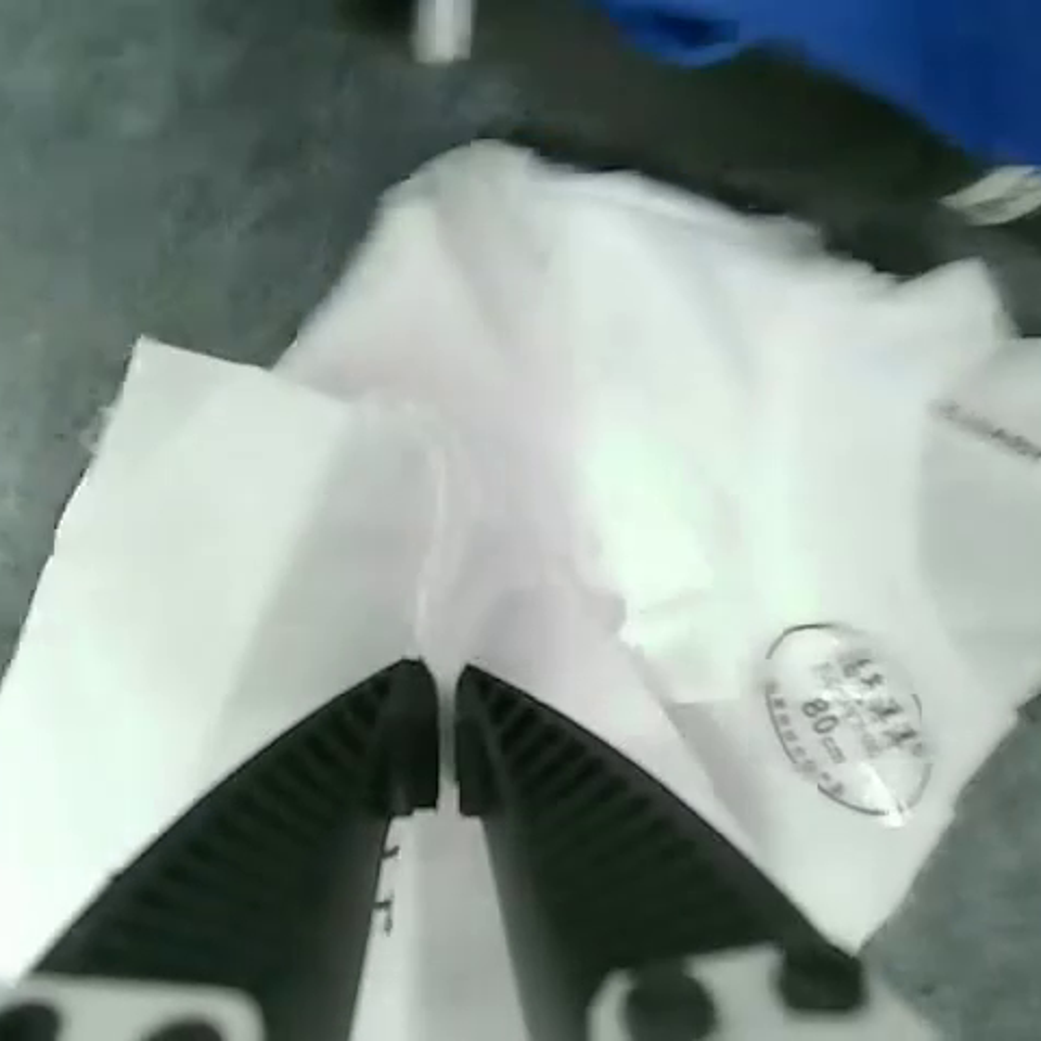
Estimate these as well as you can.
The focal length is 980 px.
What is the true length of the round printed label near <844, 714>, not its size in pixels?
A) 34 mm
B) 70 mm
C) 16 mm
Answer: A
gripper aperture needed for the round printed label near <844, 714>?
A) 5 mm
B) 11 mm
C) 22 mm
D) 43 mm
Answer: C
